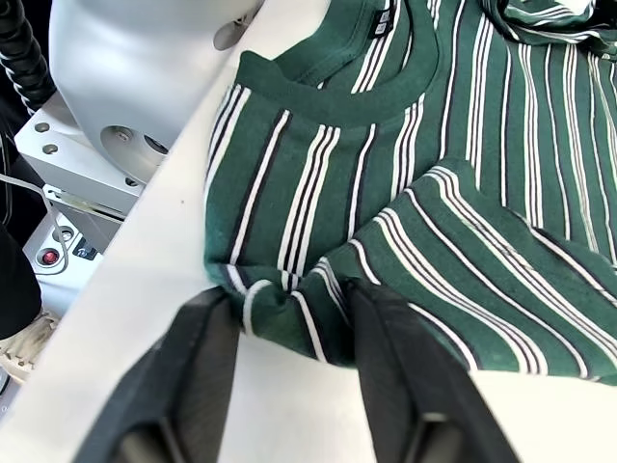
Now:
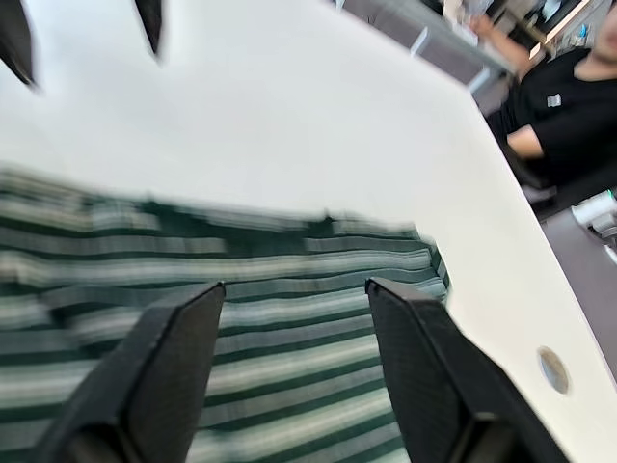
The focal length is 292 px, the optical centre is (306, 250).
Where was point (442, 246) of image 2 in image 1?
out of view
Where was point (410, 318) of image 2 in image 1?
on the gripper
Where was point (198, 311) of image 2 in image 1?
on the gripper
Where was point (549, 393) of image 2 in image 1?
out of view
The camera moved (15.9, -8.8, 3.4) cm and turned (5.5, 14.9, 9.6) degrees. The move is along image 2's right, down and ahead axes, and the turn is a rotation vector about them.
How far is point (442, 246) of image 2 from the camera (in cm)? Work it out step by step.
Match in image 1: out of view, so can't triangulate
Estimated depth ≈ 31.3 cm
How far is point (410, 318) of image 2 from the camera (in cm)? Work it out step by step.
Match in image 1: it moves with the camera, so can't triangulate
Estimated depth ≈ 6.9 cm
